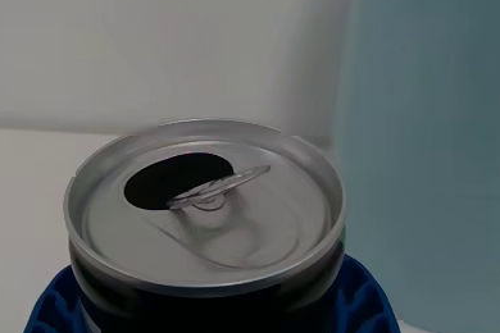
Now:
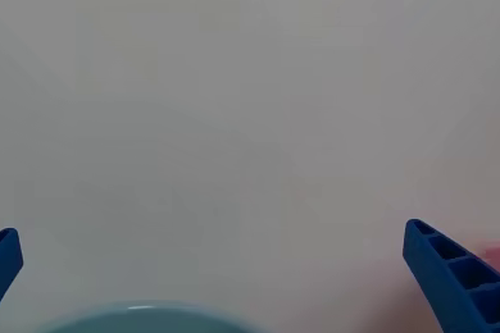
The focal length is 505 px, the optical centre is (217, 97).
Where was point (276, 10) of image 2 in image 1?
out of view
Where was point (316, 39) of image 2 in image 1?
out of view
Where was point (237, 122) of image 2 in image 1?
out of view
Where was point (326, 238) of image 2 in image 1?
out of view
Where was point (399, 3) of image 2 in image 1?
out of view
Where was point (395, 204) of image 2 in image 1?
out of view
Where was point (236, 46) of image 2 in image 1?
out of view
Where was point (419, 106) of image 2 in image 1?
out of view
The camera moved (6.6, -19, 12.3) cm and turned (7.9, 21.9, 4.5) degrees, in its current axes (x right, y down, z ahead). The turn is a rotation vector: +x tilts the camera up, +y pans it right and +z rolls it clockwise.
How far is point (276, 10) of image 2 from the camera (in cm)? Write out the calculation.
Match in image 1: out of view, so can't triangulate
Depth by eye ≈ 23.1 cm
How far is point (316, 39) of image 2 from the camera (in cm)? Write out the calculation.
Match in image 1: out of view, so can't triangulate
Depth by eye ≈ 24.3 cm
